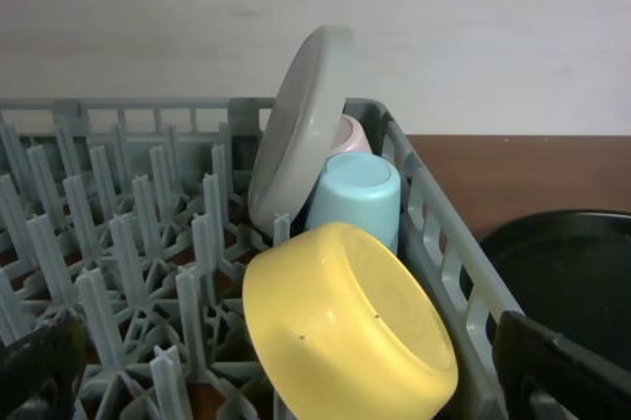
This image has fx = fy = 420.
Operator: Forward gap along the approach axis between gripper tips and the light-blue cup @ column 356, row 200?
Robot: 16.5 centimeters
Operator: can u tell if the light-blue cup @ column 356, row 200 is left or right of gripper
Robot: right
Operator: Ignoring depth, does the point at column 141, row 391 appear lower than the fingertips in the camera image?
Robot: yes
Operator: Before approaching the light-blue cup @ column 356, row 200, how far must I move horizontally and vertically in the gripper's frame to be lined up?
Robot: right by 4.1 centimeters / down by 5.1 centimeters
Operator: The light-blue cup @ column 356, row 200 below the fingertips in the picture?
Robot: no
